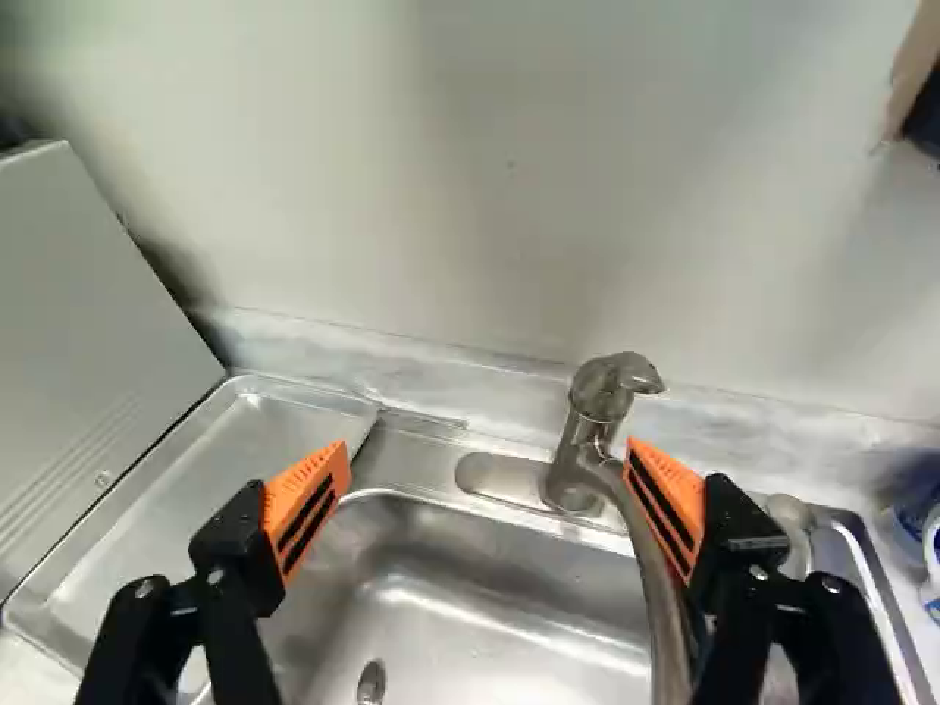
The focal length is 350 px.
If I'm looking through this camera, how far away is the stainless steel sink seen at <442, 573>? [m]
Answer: 0.474 m
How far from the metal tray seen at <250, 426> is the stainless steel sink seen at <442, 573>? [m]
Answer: 0.326 m
